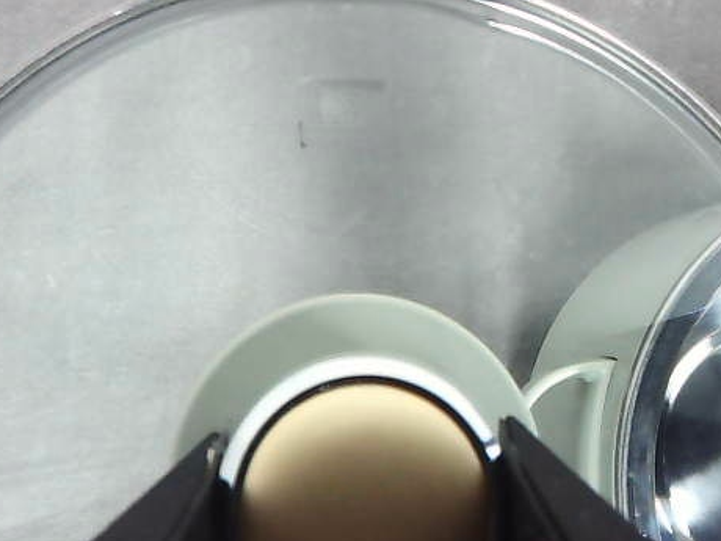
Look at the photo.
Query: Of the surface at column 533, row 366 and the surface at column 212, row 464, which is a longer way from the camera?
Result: the surface at column 533, row 366
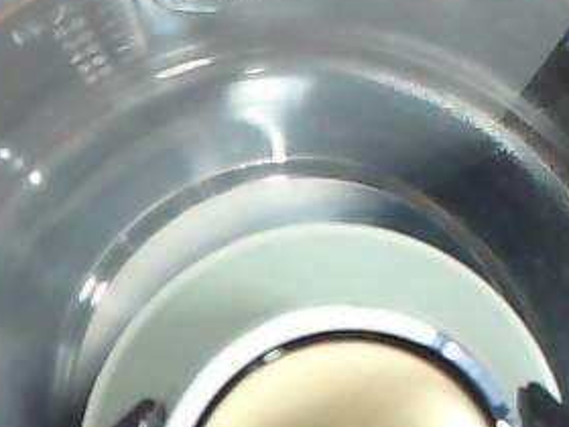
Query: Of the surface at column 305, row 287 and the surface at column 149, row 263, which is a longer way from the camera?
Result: the surface at column 149, row 263
